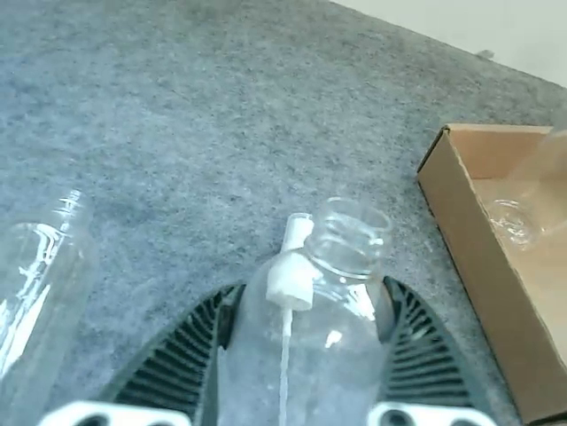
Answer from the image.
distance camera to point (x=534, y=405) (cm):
16.4
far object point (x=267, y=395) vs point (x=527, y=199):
point (x=527, y=199)
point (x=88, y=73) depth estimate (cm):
26.7
